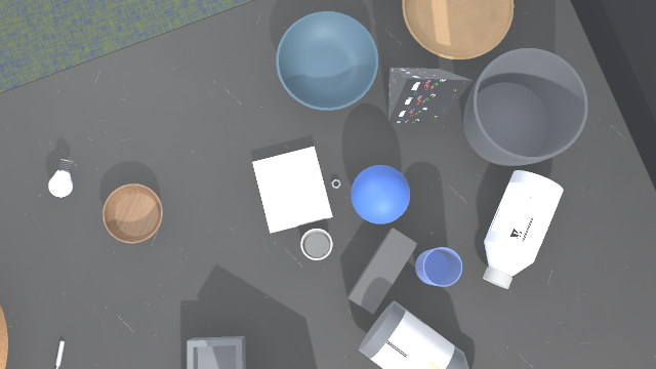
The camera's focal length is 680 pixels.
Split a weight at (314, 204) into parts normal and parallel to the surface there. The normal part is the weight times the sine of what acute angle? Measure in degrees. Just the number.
90
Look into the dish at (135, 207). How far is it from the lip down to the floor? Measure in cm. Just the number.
1.7
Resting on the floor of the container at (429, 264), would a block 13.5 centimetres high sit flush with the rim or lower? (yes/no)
no
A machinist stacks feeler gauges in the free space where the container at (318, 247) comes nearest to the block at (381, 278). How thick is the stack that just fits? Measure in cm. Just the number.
4.4
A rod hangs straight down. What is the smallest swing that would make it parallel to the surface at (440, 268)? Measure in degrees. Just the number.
90
